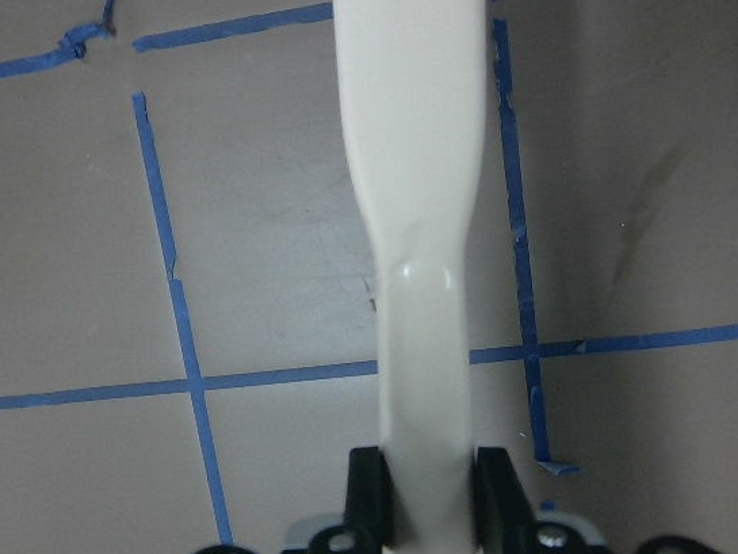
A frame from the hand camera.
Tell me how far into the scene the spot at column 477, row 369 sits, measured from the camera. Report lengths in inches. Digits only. 17.0
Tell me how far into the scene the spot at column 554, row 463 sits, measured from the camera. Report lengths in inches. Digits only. 17.3
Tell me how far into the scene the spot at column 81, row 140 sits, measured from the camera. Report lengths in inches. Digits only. 17.0
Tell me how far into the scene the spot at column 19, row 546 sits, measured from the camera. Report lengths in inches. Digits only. 20.1
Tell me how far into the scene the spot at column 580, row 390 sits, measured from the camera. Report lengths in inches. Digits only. 16.8
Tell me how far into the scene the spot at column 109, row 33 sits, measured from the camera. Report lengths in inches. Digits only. 16.3
